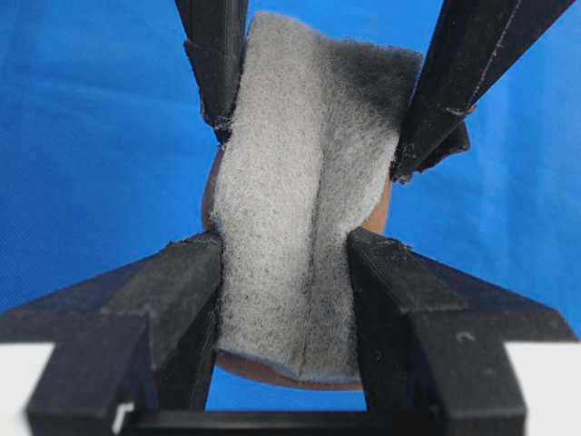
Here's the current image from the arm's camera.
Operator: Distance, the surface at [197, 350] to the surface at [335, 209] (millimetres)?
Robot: 50 mm
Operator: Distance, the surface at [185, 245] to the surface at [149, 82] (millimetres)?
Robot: 200 mm
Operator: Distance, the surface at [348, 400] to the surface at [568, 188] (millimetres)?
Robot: 165 mm
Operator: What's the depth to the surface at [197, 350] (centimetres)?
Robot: 12.6 cm
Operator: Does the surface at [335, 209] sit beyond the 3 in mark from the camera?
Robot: yes
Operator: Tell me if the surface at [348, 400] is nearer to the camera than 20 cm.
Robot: no
